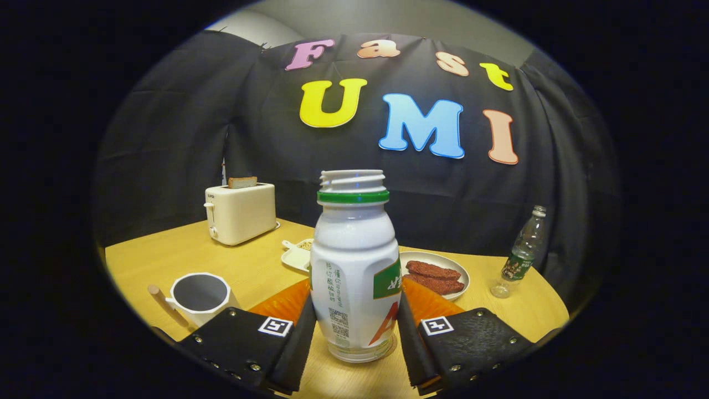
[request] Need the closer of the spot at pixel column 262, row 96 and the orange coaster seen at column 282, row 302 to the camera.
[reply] Closer: the orange coaster seen at column 282, row 302
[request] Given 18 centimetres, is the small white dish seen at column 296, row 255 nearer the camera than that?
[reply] no
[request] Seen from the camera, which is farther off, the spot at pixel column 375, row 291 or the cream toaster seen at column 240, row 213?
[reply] The cream toaster seen at column 240, row 213.
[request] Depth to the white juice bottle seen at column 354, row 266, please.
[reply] Around 8.0 centimetres.
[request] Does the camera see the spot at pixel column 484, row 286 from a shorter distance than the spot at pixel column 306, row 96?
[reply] yes
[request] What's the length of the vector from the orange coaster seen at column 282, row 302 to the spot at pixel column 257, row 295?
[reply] Close to 19.5 centimetres.
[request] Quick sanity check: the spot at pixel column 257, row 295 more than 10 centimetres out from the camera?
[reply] yes
